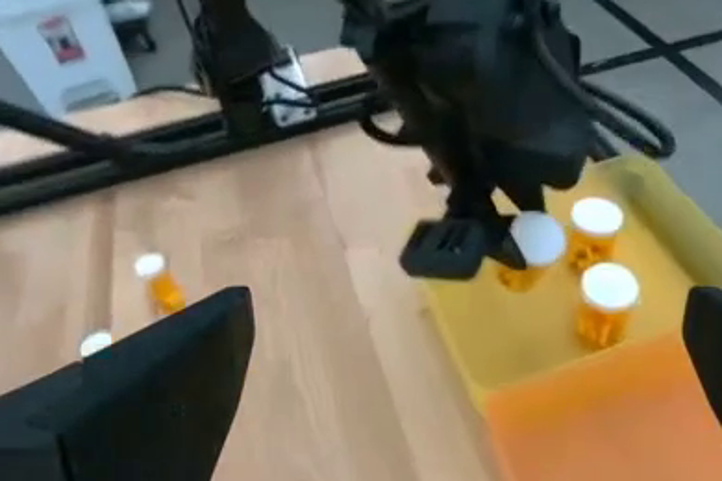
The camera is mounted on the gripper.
The TCP must translate sideways to align with the yellow tray seen at <508, 333>, by 0.08 m to the right.
Relative to the camera, the yellow tray seen at <508, 333> sits at a depth of 0.53 m.
In the pointing direction, the distance still to close between the jaws and the white cap seen at <606, 280> is 0.33 m.
With respect to the gripper tips, the lateral displacement of the white cap seen at <606, 280> is 0.15 m to the right.
To line the gripper up with the yellow tray seen at <508, 333> in its own frame, it must move 0.24 m down.
